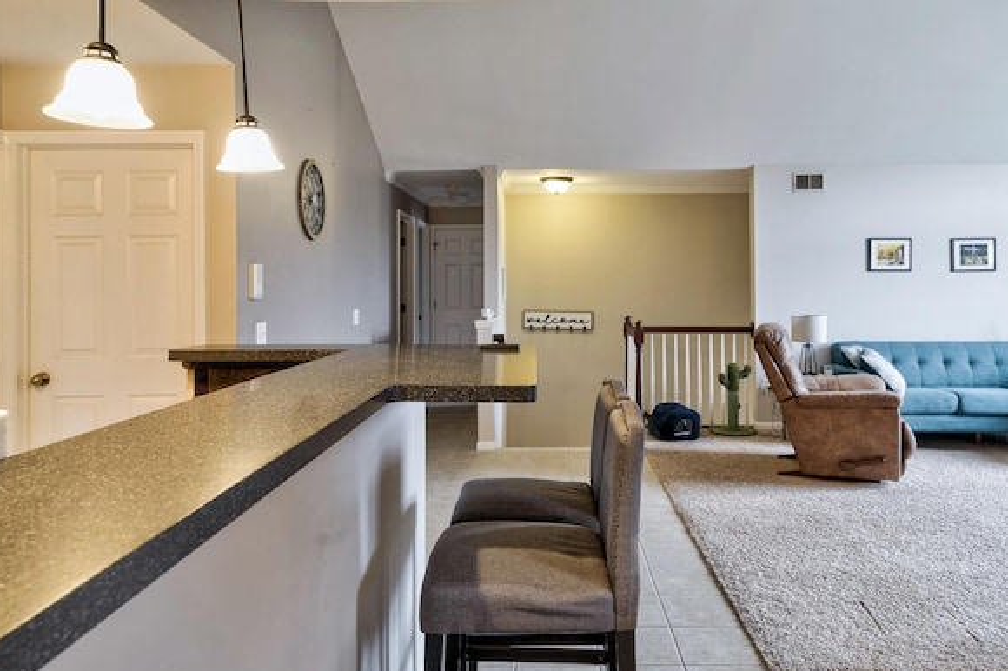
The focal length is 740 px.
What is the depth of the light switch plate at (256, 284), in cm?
350.2
